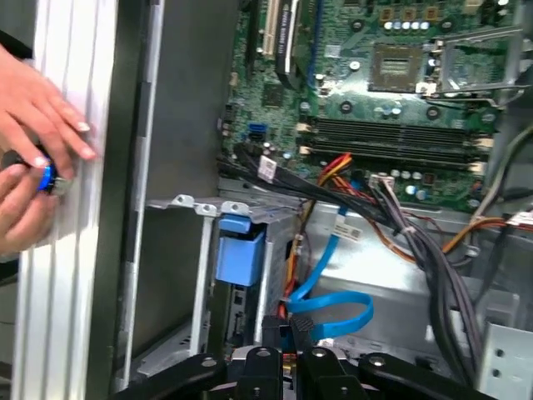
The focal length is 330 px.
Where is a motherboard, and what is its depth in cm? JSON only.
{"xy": [361, 78], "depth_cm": 30.2}
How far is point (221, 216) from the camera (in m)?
0.197
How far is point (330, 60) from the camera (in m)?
0.310
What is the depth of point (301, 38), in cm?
26.2
